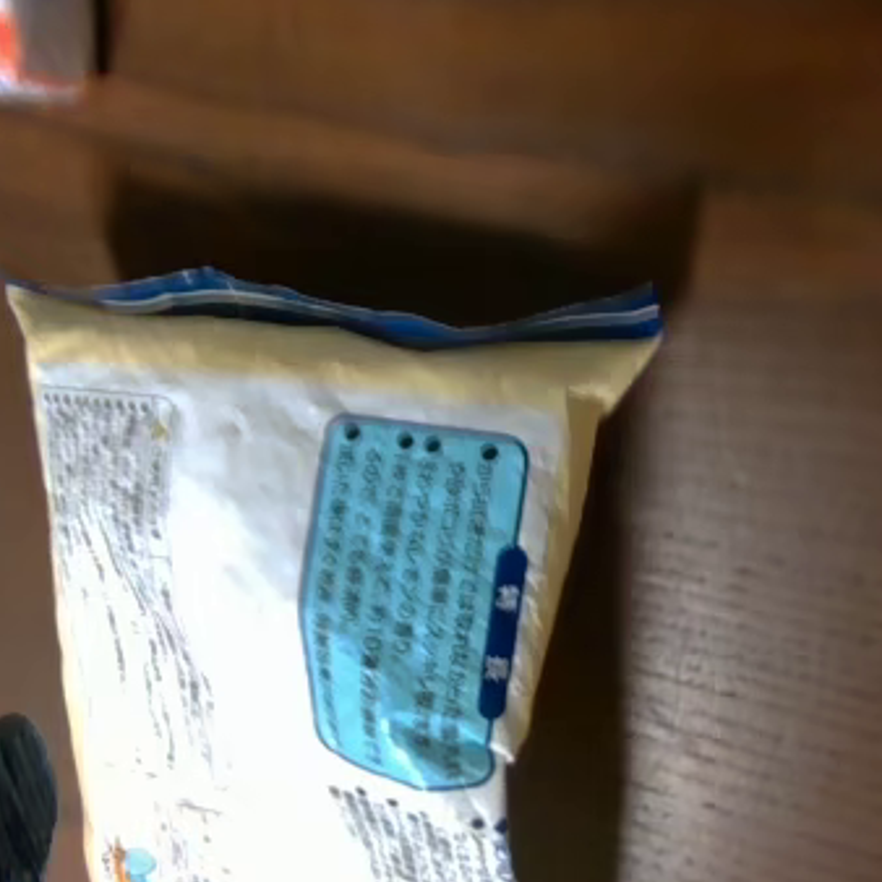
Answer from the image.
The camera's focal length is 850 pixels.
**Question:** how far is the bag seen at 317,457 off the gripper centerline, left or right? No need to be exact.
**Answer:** Left 2 centimetres.

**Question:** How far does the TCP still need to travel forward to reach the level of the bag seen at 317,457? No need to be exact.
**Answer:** 5 centimetres.

